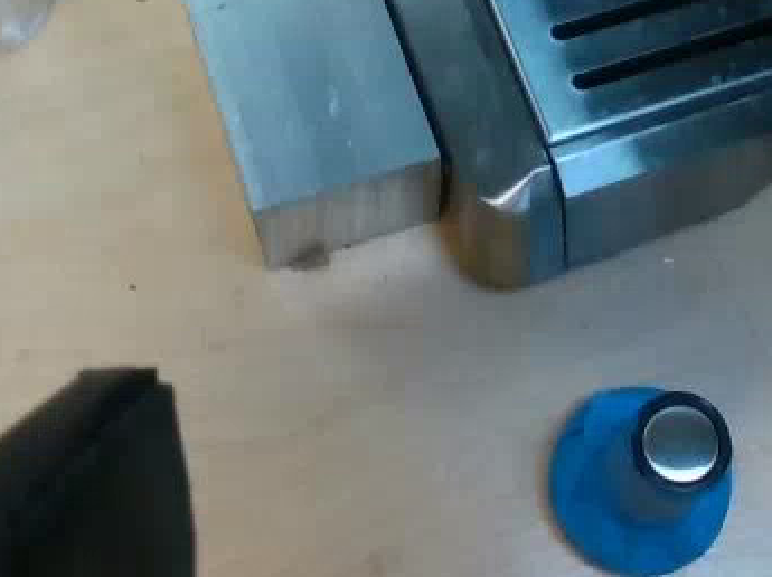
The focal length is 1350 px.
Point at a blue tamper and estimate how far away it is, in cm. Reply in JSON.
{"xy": [643, 452], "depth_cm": 31.3}
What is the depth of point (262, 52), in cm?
35.7
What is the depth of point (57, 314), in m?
0.377
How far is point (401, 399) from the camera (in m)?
0.380
